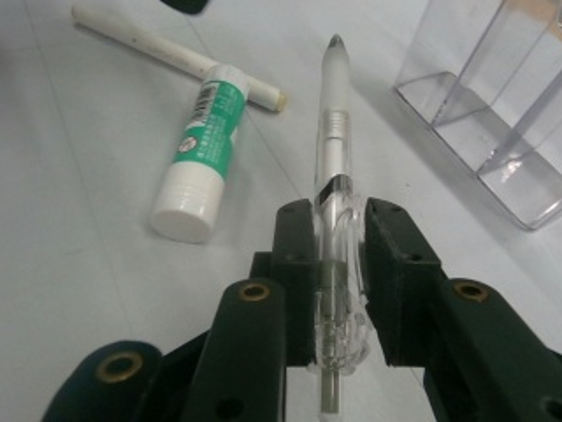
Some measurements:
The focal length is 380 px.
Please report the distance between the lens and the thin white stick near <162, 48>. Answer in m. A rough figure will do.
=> ~0.23 meters
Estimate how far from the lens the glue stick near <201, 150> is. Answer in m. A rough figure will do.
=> ~0.17 meters
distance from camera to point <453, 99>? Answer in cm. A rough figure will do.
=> ~21 centimeters
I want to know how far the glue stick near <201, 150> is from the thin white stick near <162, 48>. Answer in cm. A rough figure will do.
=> ~10 centimeters
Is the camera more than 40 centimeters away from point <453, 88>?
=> No
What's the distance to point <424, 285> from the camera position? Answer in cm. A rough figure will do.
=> ~7 centimeters
